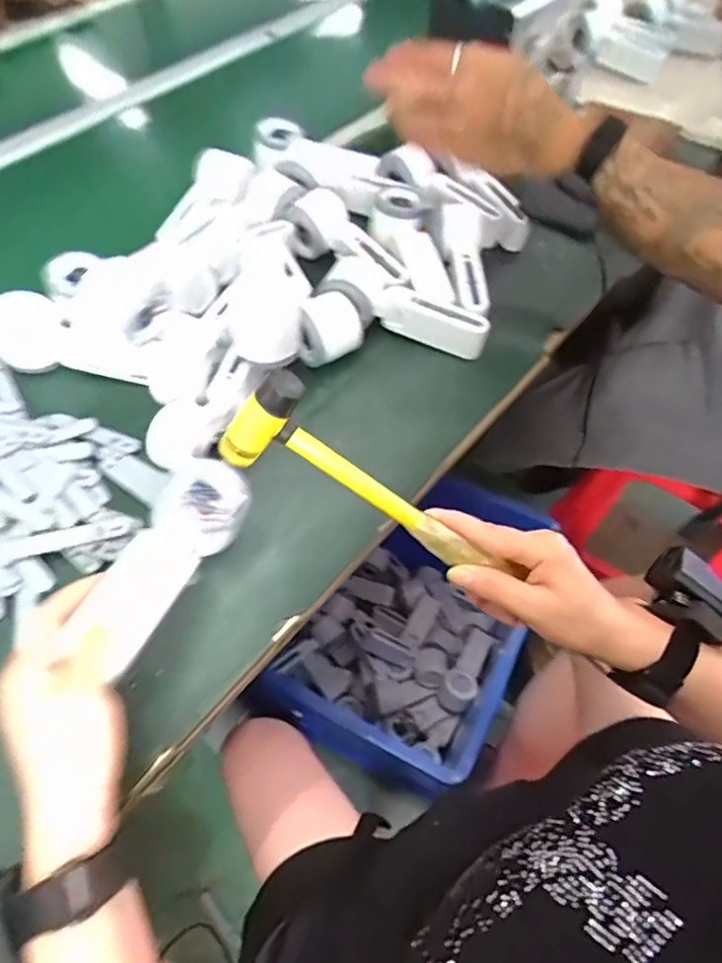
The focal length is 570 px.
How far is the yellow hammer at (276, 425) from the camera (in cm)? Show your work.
Edges: (281, 369), (522, 576)
Actual span across the line of sight ~ 19.3 cm
Apparent span = sqrt((522 - 281)**2 + (576 - 369)**2) = 318 px
Distance from the camera = focal length * actual span / apparent span = 570 * 19.3 / 318 = 34.6 cm
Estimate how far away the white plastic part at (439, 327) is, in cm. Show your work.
Edges: (376, 302), (485, 343)
Actual span across the line of sight ~ 11.4 cm
Apparent span = sqrt((485 - 376)**2 + (343 - 302)**2) = 116 px
Distance from the camera = focal length * actual span / apparent span = 570 * 11.4 / 116 = 56.0 cm
